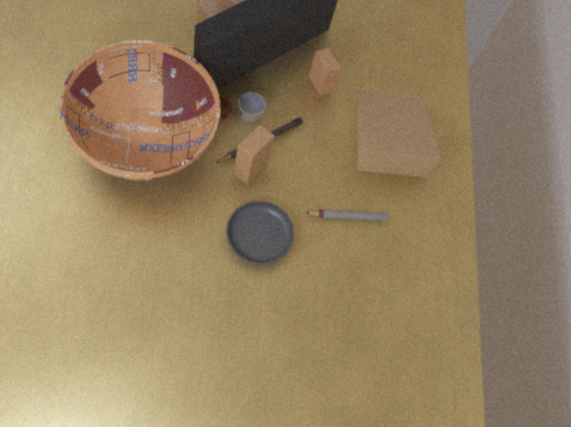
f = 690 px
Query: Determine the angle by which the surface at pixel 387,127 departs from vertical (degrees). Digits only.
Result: 66
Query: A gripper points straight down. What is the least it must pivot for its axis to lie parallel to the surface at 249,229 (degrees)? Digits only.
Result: 90
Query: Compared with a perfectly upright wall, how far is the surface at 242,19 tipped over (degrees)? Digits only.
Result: 90
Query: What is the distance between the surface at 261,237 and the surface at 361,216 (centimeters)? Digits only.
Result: 13
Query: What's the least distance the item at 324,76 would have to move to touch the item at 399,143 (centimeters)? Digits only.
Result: 3
